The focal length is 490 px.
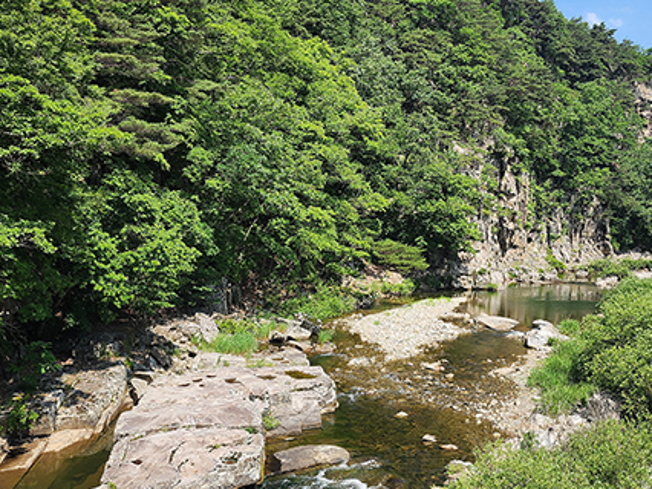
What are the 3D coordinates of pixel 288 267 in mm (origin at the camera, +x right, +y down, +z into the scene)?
(-2072, 1287, 28352)

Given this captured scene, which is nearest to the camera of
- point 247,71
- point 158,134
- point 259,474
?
point 259,474

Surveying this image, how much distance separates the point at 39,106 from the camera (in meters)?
11.7

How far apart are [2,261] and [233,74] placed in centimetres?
1803

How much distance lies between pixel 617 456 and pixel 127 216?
49.9 ft

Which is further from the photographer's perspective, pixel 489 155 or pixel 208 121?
pixel 489 155

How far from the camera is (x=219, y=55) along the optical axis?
81.3 feet

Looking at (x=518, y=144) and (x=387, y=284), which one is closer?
(x=387, y=284)

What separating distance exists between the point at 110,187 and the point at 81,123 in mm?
4933

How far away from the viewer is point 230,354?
18352 millimetres

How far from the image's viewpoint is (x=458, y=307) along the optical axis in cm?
3195

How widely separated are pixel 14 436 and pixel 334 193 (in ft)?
79.8

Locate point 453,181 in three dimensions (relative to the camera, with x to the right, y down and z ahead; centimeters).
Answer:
(1048, -514, 3925)

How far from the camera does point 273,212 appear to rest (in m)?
23.3

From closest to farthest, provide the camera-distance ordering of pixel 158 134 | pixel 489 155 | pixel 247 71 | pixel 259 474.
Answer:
pixel 259 474 < pixel 158 134 < pixel 247 71 < pixel 489 155

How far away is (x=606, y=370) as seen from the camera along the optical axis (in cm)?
1240

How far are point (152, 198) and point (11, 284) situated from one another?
18.5 feet

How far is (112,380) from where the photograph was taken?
14681 mm

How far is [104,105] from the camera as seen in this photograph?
15.3 m

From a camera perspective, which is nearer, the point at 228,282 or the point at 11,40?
the point at 11,40

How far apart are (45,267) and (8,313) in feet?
6.18

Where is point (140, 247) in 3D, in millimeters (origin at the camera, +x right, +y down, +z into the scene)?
(-5740, 76, 15641)

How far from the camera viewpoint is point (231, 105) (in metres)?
22.6
